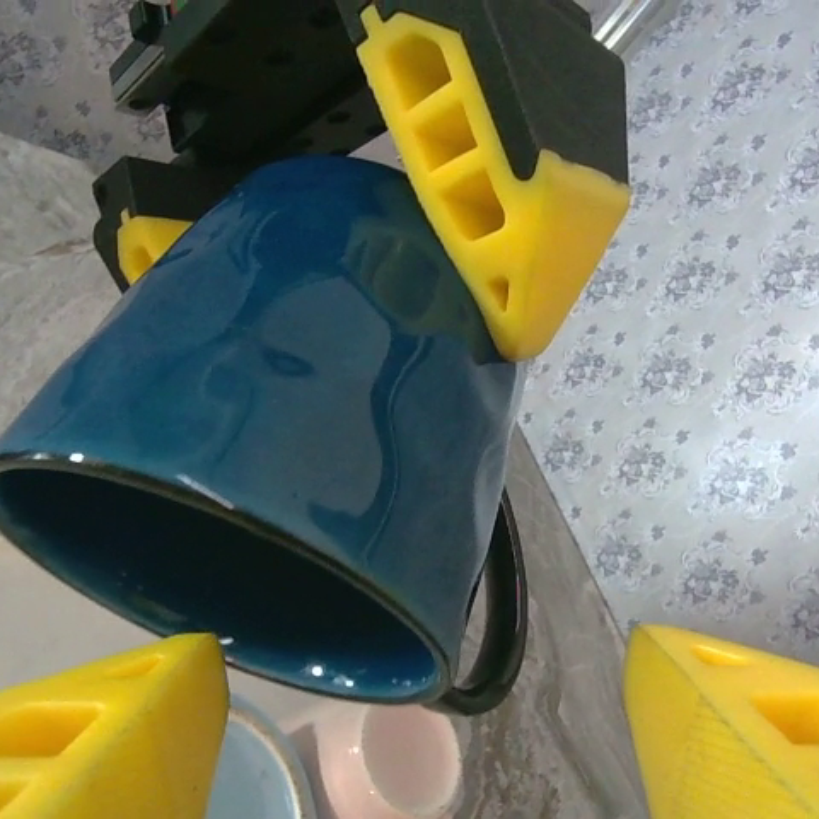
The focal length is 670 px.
range to the dark blue mug from gripper tips	36 mm
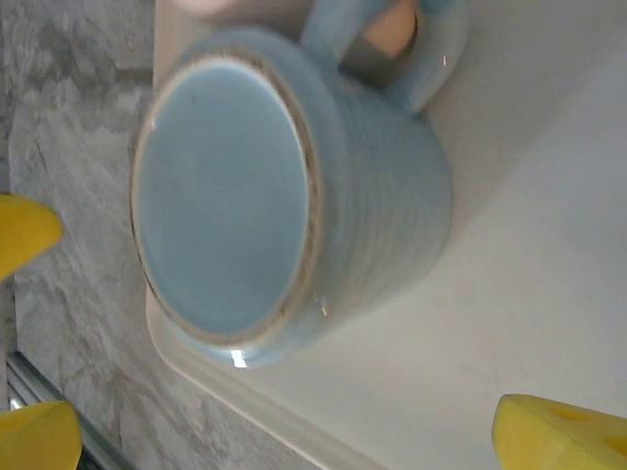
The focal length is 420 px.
range to the light blue mug from gripper tips	55 mm
